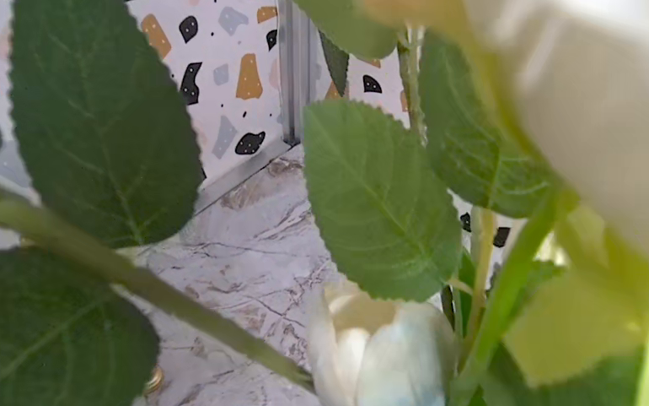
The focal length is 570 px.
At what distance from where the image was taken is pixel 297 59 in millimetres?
651

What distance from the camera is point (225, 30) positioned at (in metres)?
0.59

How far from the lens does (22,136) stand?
10.1 centimetres

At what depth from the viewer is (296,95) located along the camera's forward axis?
674 mm

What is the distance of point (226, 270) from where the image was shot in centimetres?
53.5

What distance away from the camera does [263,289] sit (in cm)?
52.0
